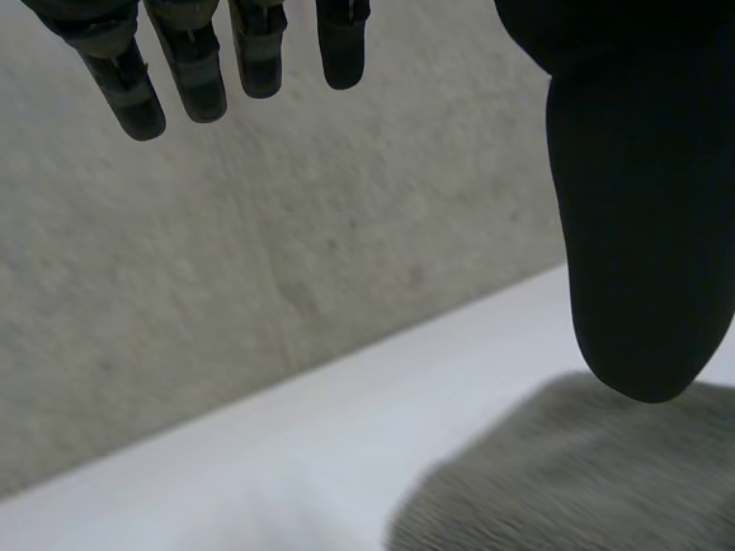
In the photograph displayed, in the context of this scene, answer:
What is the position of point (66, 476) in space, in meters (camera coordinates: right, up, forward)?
(-0.331, -0.221, 0.537)

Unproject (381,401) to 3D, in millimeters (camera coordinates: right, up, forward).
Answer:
(14, -125, 494)

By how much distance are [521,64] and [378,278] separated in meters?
0.432

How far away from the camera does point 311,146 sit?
2.167 feet

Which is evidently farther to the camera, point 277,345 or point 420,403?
point 277,345

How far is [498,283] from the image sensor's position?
2.607ft

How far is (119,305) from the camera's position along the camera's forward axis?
56.6cm

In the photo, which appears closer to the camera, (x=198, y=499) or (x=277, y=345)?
(x=198, y=499)

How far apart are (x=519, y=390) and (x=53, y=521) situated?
1.420ft

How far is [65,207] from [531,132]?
26.84 inches

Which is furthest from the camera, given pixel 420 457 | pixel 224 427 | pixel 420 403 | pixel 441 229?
pixel 441 229

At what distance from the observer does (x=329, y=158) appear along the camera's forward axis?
671mm

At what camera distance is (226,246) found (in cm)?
61.6

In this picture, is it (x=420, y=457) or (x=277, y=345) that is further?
(x=277, y=345)

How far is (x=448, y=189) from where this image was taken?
2.474 ft

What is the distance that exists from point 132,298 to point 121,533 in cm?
26.7

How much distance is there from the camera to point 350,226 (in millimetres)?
687

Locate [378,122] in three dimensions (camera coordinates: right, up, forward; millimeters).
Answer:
(16, 216, 702)

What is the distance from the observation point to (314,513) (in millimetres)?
342

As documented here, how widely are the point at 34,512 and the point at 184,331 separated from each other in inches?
8.94

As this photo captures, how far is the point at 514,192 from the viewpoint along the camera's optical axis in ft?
2.651

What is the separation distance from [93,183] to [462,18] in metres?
0.577

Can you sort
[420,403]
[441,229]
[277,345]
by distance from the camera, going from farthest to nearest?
[441,229] → [277,345] → [420,403]
